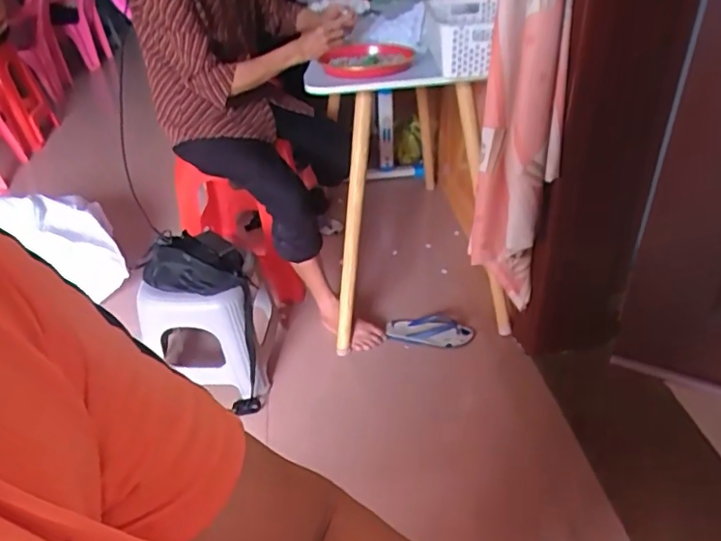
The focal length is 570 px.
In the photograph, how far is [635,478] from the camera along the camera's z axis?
1.404m

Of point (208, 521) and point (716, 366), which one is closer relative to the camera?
point (208, 521)

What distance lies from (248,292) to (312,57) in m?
0.549

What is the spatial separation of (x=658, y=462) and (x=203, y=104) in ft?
4.648

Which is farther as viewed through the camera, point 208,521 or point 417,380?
point 417,380

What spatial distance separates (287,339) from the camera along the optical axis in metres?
1.634

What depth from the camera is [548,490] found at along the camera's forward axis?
4.128ft

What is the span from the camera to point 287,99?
160.1 cm

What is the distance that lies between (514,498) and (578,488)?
0.180 m

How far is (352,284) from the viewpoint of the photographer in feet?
4.996

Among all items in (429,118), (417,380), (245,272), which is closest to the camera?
(245,272)

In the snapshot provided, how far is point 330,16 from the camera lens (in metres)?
1.341

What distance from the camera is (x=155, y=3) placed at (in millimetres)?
1251

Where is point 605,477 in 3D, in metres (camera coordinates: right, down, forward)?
(0.627, 0.531, 1.447)

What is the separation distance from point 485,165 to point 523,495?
2.502 ft

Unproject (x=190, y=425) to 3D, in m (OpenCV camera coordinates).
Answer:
(-0.075, 0.068, 0.249)

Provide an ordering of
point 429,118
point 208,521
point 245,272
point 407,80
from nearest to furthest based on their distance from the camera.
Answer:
point 208,521 → point 407,80 → point 245,272 → point 429,118

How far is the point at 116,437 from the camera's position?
0.208 metres

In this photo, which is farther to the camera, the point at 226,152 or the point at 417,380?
the point at 417,380

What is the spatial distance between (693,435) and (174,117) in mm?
1465

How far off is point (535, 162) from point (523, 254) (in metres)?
0.264

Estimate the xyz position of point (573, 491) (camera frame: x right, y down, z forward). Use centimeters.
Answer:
(45.7, 47.3, 121.1)

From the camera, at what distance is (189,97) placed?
1.352m
